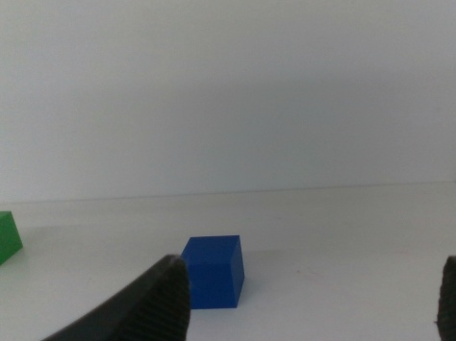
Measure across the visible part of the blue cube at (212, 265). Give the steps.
Physical size ≈ 6.8 cm
Edges: (211, 237), (215, 308)
Size in the image = √((215 − 211)² + (308 − 237)²) = 71 px
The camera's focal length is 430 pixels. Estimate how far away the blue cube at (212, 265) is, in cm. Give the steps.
Depth = focal length × physical size / size in the image = 430 × 6.8 / 71 = 41.2 cm
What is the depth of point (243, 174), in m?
0.67
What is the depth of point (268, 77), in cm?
61.8
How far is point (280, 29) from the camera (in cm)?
59.5
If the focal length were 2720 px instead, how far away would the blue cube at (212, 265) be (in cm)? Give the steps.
Depth = focal length × physical size / size in the image = 2720 × 6.8 / 71 = 260.5 cm
